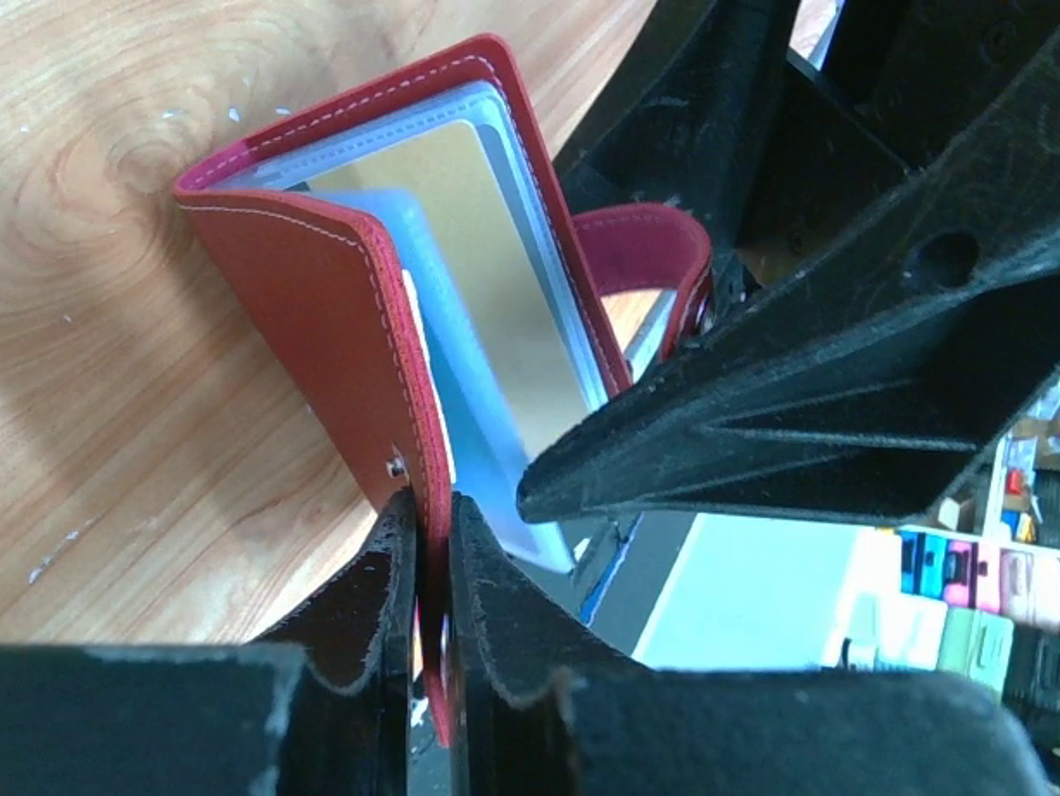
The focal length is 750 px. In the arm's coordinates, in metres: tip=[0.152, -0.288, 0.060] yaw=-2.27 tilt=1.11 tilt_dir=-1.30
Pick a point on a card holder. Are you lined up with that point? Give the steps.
Card holder: at (302, 254)
Where the gripper would land if lowered straight down: (270, 480)
Error right in the image ~ -0.031 m, after correcting for the viewing angle (in raw pixels, the point is right of the landing spot)
Error up in the image ~ 0.046 m
Image right, in the arm's axes = (cos(yaw), sin(yaw)) = (cos(-2.27), sin(-2.27)) = (-0.644, -0.765)
Image up, in the arm's axes = (-sin(yaw), cos(yaw)) = (0.765, -0.644)
Move = error right * image right + error up * image up = -0.031 * (-0.644, -0.765) + 0.046 * (0.765, -0.644) = (0.055, -0.006) m
Target = tip + move = (0.152, -0.288) + (0.055, -0.006) = (0.207, -0.294) m
Length of the move = sqrt(0.055**2 + (-0.006)**2) = 0.055 m
Lined up (within 0.02 m)? 0.055 >= 0.02, so no
